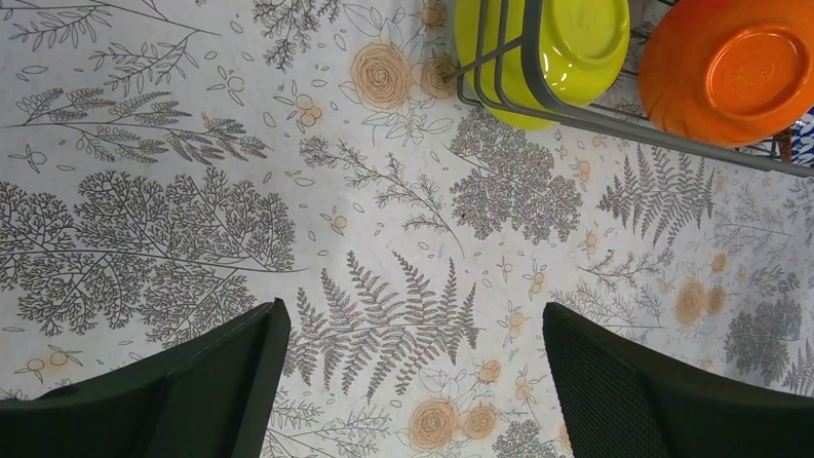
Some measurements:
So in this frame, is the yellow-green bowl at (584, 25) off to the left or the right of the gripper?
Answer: Right.
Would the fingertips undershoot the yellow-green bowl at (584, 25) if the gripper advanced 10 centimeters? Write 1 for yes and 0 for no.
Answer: 1
